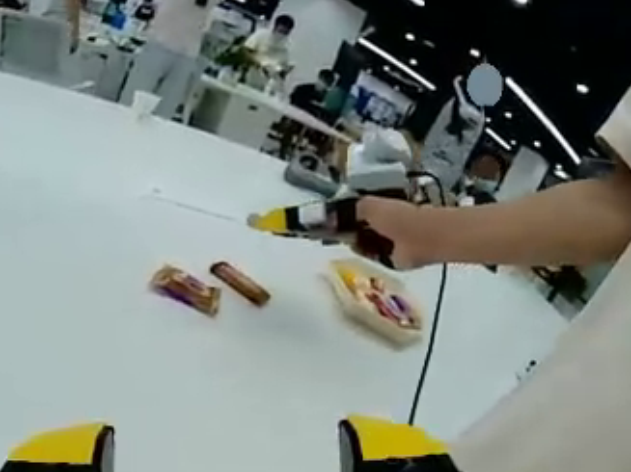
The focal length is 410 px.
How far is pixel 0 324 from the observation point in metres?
0.274

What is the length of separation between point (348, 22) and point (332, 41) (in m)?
0.399

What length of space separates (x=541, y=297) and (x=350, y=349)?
1.659 metres

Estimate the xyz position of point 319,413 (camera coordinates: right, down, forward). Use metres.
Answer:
(0.011, 0.186, 0.407)

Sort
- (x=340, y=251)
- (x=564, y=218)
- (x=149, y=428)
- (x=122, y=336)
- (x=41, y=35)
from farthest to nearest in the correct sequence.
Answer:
(x=41, y=35)
(x=340, y=251)
(x=564, y=218)
(x=122, y=336)
(x=149, y=428)

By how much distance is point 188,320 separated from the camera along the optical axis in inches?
16.82

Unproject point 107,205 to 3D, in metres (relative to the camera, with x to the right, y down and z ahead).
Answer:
(-0.304, -0.046, 0.547)

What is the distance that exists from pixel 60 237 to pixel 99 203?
0.127 metres

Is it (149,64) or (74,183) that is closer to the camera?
(74,183)

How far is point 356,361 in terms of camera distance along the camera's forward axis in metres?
0.531

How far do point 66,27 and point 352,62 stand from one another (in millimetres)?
2998

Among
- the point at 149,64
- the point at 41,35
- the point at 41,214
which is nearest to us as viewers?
the point at 41,214

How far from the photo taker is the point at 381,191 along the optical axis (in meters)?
0.496

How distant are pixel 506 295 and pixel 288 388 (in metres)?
1.205

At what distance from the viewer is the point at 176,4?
2.003 metres

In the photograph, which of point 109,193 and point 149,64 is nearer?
point 109,193

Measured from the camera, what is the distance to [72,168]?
0.589 meters

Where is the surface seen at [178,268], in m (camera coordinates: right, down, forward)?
(-0.159, 0.039, 0.459)

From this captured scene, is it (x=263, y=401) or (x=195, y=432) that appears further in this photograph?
(x=263, y=401)

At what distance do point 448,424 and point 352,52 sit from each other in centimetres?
402.4

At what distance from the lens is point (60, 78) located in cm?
173.4

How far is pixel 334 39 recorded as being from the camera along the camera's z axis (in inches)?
214.47

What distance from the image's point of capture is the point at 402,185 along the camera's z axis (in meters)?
0.491
